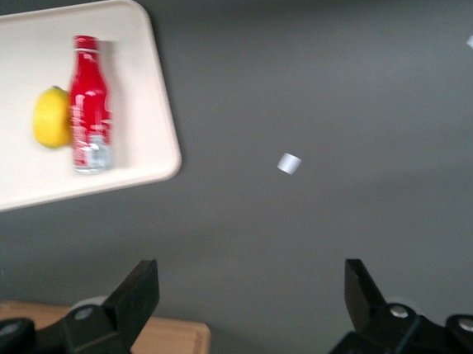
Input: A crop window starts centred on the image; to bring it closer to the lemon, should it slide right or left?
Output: left
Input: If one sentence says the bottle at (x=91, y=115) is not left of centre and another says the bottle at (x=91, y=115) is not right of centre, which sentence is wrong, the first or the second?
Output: the first
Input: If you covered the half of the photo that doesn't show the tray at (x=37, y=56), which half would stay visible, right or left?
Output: left
